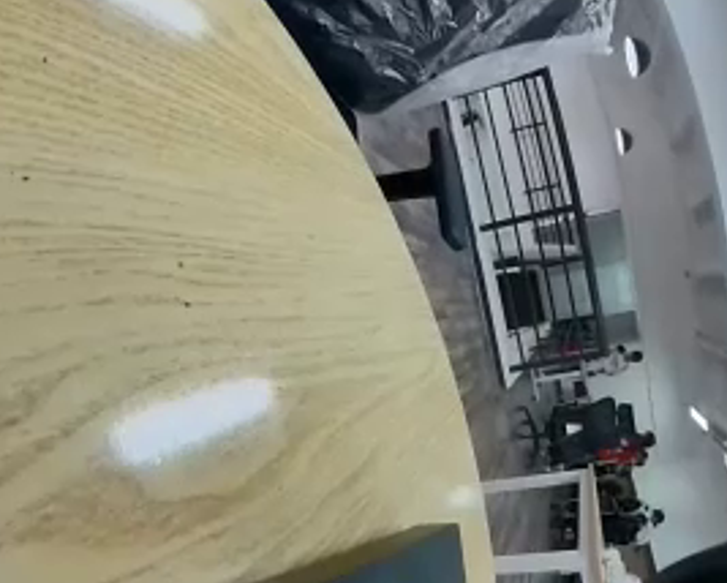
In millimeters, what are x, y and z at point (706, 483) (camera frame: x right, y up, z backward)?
(4037, -2156, -3418)

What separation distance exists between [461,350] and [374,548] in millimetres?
2683

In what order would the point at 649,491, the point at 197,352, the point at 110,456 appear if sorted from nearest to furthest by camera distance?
1. the point at 110,456
2. the point at 197,352
3. the point at 649,491

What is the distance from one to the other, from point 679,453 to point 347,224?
5.392 meters

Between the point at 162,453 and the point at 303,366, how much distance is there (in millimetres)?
70

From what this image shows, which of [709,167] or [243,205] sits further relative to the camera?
[709,167]

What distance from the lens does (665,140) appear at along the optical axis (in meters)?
4.000

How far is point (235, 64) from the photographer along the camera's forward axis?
174 mm

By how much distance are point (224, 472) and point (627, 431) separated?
160.37 inches

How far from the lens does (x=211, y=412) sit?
0.399 ft

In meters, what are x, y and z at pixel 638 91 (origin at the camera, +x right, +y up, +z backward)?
(3.139, 2.700, -4.354)

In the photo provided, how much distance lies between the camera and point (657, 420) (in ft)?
12.729

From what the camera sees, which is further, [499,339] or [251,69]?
[499,339]

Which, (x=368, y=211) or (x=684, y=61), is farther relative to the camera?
(x=684, y=61)

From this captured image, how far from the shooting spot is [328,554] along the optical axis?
0.140 metres

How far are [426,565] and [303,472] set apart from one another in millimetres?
65

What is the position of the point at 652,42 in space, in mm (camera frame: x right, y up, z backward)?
(3132, 3257, -4059)

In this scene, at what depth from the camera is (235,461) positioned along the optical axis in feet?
0.401

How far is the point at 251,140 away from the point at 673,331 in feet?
16.722

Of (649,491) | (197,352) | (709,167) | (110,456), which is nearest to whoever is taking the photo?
(110,456)

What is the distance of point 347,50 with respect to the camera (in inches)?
31.26

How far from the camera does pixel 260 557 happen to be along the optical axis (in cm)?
11.5

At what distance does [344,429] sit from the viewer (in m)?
0.176
